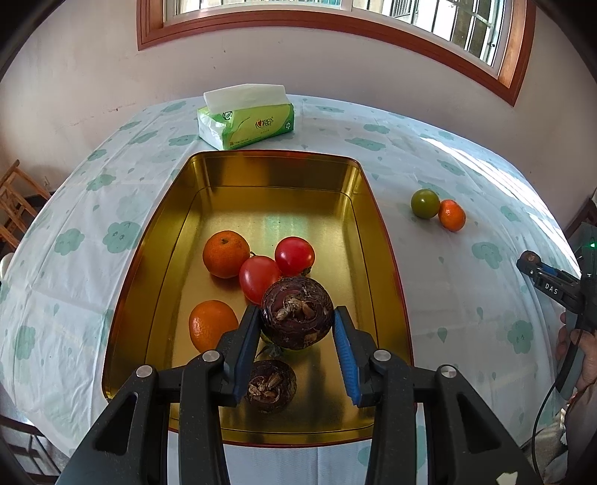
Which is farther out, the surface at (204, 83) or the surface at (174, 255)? surface at (204, 83)
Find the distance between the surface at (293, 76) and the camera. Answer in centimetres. 61.5
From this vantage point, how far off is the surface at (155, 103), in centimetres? 66.0
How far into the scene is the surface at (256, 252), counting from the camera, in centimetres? 20.0
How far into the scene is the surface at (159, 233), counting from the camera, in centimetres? 16.1
